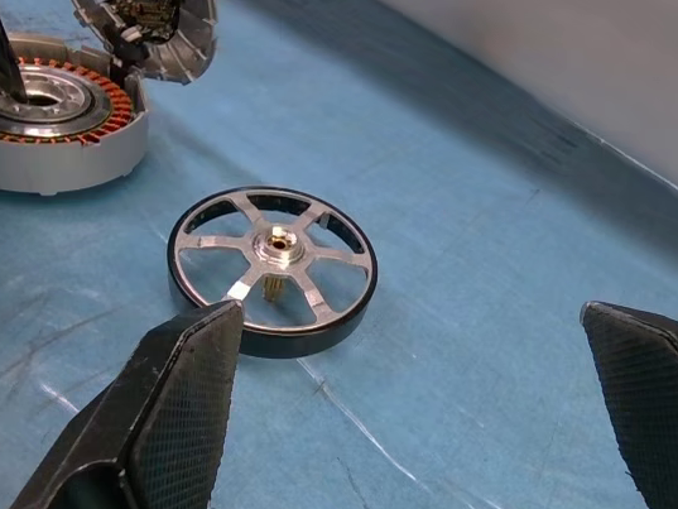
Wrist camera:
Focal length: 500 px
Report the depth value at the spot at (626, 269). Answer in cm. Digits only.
33.8

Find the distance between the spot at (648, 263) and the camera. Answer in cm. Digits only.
35.4

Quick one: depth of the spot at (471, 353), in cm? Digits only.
23.8

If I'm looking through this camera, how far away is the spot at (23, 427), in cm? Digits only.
16.0

